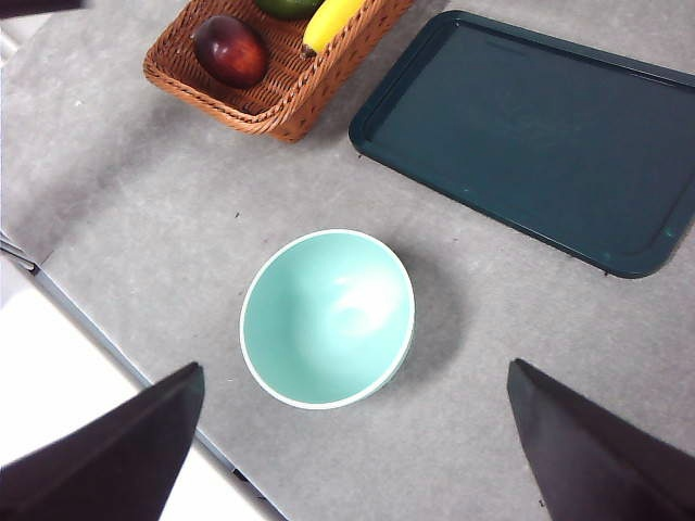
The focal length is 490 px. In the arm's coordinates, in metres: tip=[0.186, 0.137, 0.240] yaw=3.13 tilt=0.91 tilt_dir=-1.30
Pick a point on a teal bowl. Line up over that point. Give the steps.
Teal bowl: at (327, 318)
Spot straight below the gripper: (471, 464)
Gap right in the picture: about -0.097 m
Gap up in the picture: about 0.103 m
Picture right, in the arm's axes = (cos(yaw), sin(yaw)) = (cos(3.13), sin(3.13)) = (-1.000, 0.012)
Picture up, in the arm's axes = (-sin(yaw), cos(yaw)) = (-0.012, -1.000)
Move = gap right * picture right + gap up * picture up = -0.097 * (-1.000, 0.012) + 0.103 * (-0.012, -1.000) = (0.096, -0.104) m
Goal = tip + move = (0.186, 0.137) + (0.096, -0.104) = (0.282, 0.033) m
Distance to move = sqrt(0.096^2 + (-0.104)^2) = 0.142 m
Already lined up (within 0.02 m)? 0.142 >= 0.02, so no
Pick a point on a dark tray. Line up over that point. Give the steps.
Dark tray: at (520, 137)
Spot straight below the gripper: (471, 464)
Gap right in the picture: about 0.061 m
Gap up in the picture: about 0.233 m
Picture right, in the arm's axes = (cos(yaw), sin(yaw)) = (cos(3.13), sin(3.13)) = (-1.000, 0.012)
Picture up, in the arm's axes = (-sin(yaw), cos(yaw)) = (-0.012, -1.000)
Move = gap right * picture right + gap up * picture up = 0.061 * (-1.000, 0.012) + 0.233 * (-0.012, -1.000) = (-0.064, -0.232) m
Goal = tip + move = (0.186, 0.137) + (-0.064, -0.232) = (0.122, -0.095) m
Distance to move = sqrt((-0.064)^2 + (-0.232)^2) = 0.241 m
Already lined up (within 0.02 m)? 0.241 >= 0.02, so no
